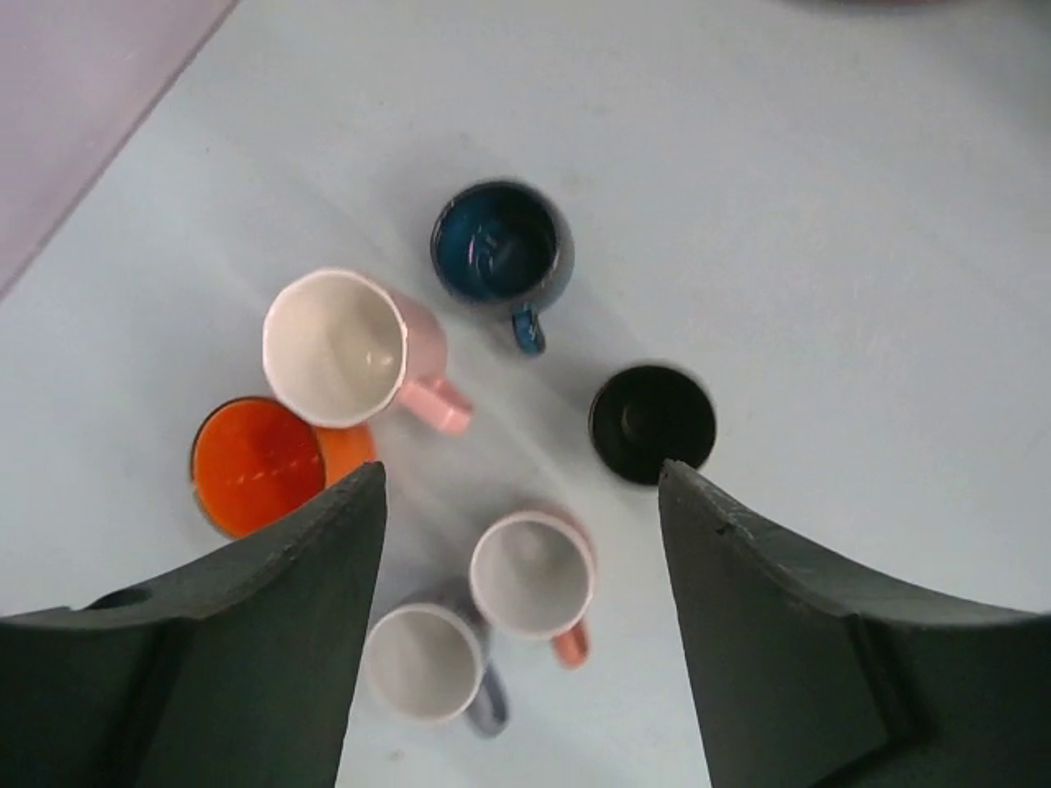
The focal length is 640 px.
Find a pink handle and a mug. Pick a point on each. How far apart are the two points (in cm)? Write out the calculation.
Pink handle: pixel (432, 398), depth ≈ 34.3 cm
Mug: pixel (501, 242), depth ≈ 43.1 cm
Gap in the image plane ≈ 11.0 cm
Depth gap = 43.1 - 34.3 = 8.8 cm
Distance = √(gap in the image plane² + depth gap²) = √(11.0² + 8.8²) = 14.1 cm
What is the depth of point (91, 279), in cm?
48.7
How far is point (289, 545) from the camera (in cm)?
9.5
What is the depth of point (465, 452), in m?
0.441
